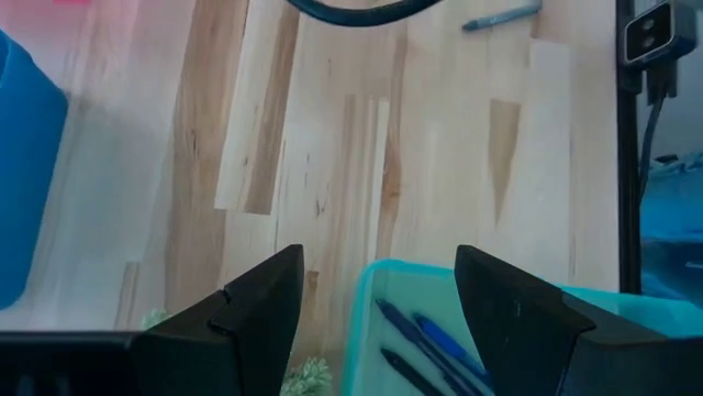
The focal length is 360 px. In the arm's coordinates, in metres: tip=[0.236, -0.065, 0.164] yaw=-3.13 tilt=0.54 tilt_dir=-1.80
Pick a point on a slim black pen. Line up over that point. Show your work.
Slim black pen: at (401, 366)
Where the gripper would land: (336, 262)
Offset right in the picture: about 0.052 m
Offset up in the picture: about -0.082 m
Picture right, in the arm's axes = (cos(yaw), sin(yaw)) = (cos(-3.13), sin(-3.13)) = (-1.000, -0.012)
Picture up, in the arm's axes = (-sin(yaw), cos(yaw)) = (0.012, -1.000)
Move = offset right * picture right + offset up * picture up = 0.052 * (-1.000, -0.012) + (-0.082) * (0.012, -1.000) = (-0.053, 0.081) m
New position = tip + move = (0.236, -0.065) + (-0.053, 0.081) = (0.183, 0.016) m
Distance to move = sqrt((-0.053)^2 + 0.081^2) = 0.097 m
Lined up before the move (within 0.02 m)? 0.097 >= 0.02, so no
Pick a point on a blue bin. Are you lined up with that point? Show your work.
Blue bin: at (33, 99)
Where the gripper would land: (336, 262)
Offset right in the picture: about -0.207 m
Offset up in the picture: about 0.107 m
Picture right, in the arm's axes = (cos(yaw), sin(yaw)) = (cos(-3.13), sin(-3.13)) = (-1.000, -0.012)
Picture up, in the arm's axes = (-sin(yaw), cos(yaw)) = (0.012, -1.000)
Move = offset right * picture right + offset up * picture up = -0.207 * (-1.000, -0.012) + 0.107 * (0.012, -1.000) = (0.208, -0.105) m
New position = tip + move = (0.236, -0.065) + (0.208, -0.105) = (0.444, -0.170) m
Distance to move = sqrt(0.208^2 + (-0.105)^2) = 0.233 m
Lined up (within 0.02 m)? 0.233 >= 0.02, so no
